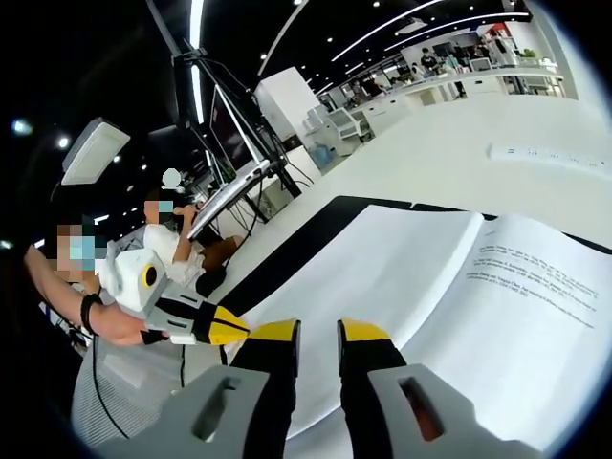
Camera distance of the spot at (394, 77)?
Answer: about 384.0 cm
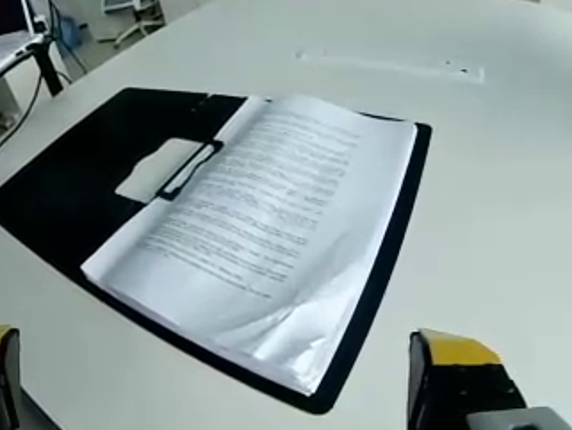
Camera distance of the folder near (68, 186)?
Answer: about 38.9 cm
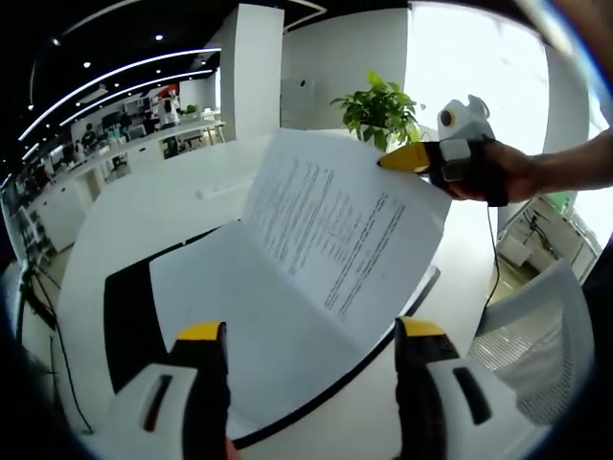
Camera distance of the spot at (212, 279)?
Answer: about 24.8 cm
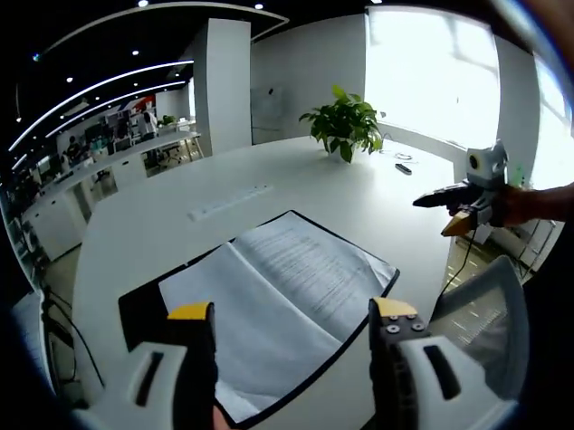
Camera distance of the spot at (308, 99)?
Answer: about 254.7 cm
